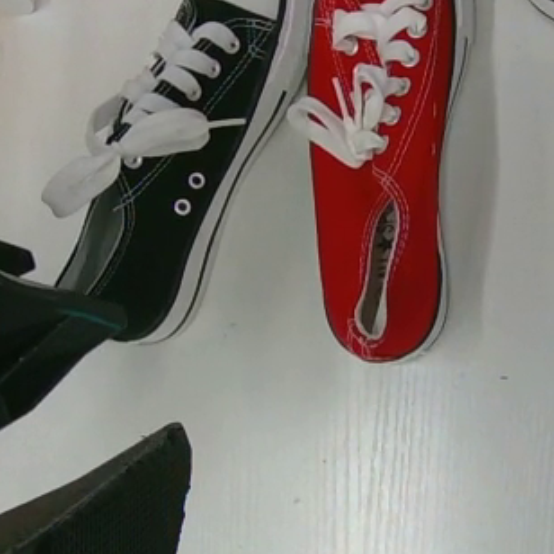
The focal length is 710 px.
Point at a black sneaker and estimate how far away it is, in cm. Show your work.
Pixel: (173, 144)
Opposite edges: (116, 96), (250, 158)
Apparent size = √((250 − 116)² + (158 − 96)²) = 148 px
Physical size ≈ 7.8 cm
Depth = focal length × physical size / apparent size = 710 × 7.8 / 148 = 37.4 cm
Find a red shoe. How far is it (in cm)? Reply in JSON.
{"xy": [393, 36], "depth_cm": 34.4}
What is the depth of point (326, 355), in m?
0.40
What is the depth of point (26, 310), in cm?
28.9
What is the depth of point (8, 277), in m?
0.28
